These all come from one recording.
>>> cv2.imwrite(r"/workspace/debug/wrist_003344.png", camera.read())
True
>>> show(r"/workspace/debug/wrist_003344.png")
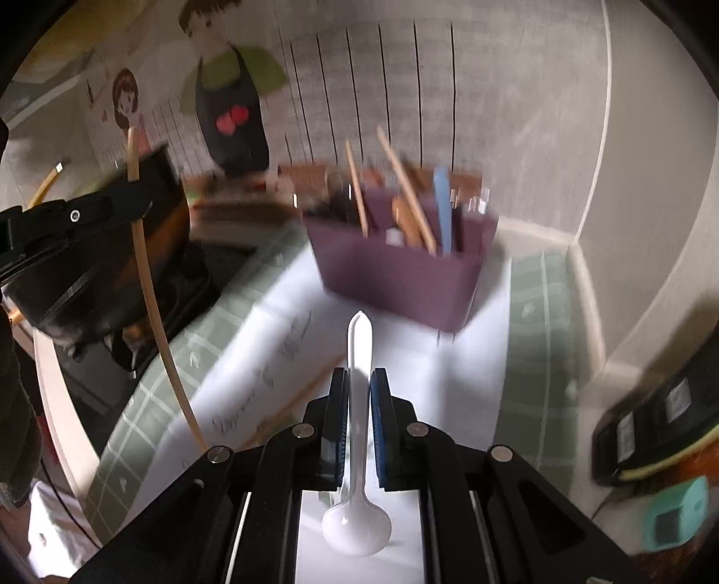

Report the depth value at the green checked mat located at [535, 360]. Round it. 0.24 m
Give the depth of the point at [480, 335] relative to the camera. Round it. 0.28 m
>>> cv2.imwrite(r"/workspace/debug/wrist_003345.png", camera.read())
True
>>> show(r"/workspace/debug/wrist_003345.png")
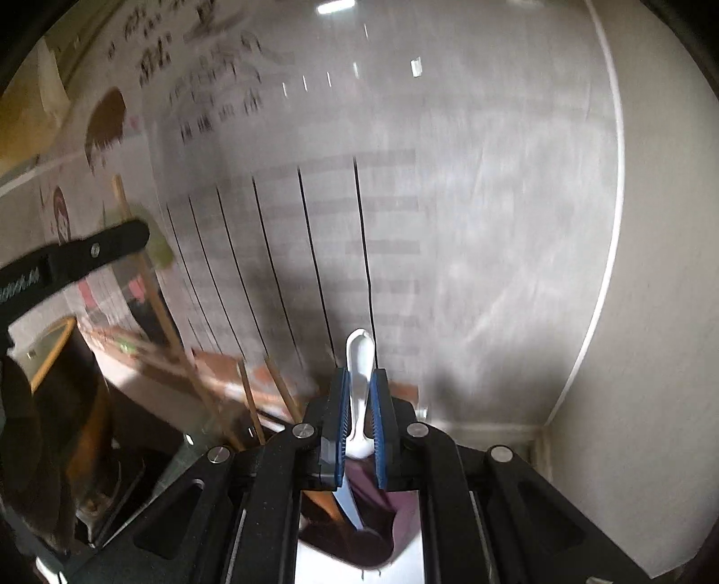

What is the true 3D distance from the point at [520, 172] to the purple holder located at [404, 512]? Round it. 0.24 m
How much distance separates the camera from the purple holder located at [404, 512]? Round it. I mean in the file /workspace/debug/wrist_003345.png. 0.15 m
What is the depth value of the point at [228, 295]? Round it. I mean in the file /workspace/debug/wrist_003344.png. 0.35 m
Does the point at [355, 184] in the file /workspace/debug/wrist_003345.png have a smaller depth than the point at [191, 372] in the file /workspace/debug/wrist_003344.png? yes
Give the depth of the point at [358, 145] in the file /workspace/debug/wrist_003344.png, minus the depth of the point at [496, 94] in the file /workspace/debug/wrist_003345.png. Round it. 0.22 m
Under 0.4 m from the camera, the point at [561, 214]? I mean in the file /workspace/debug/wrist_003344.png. yes
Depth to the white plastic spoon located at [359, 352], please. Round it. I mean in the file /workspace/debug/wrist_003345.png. 0.14 m
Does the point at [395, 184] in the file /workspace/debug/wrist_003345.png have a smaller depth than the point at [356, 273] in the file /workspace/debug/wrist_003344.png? yes
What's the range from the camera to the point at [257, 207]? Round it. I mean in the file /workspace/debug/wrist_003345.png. 0.20 m
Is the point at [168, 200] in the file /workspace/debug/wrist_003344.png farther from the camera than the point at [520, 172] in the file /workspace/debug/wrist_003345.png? yes
